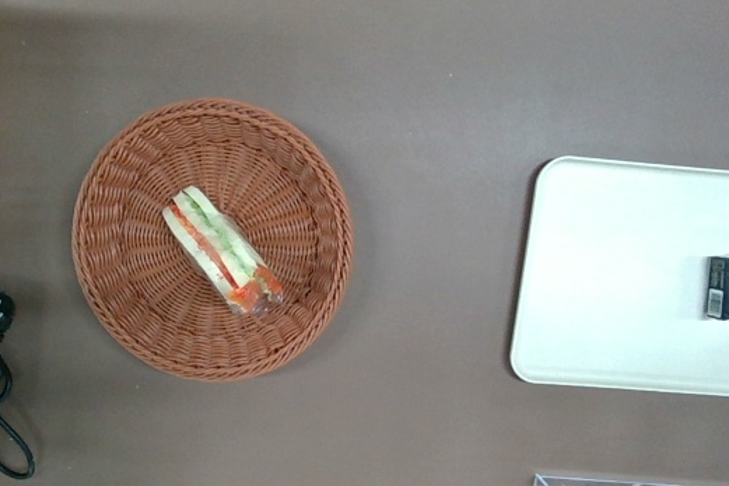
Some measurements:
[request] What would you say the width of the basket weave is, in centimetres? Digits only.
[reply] 29.1
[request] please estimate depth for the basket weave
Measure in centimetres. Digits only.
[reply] 59.3
